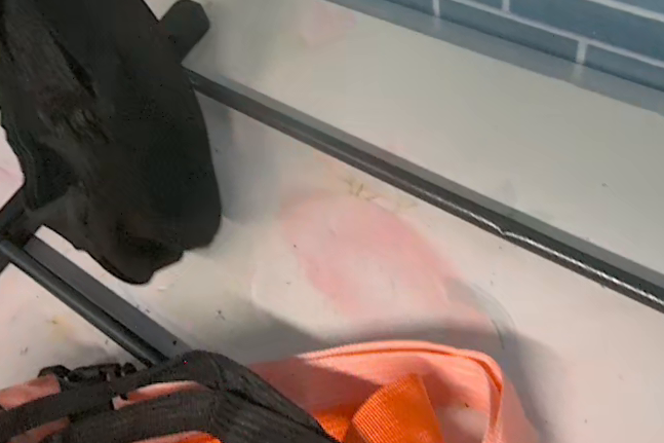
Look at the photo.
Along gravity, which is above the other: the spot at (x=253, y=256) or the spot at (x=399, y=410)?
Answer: spot at (x=399, y=410)
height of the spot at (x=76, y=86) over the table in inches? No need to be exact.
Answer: 7
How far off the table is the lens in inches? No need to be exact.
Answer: 17
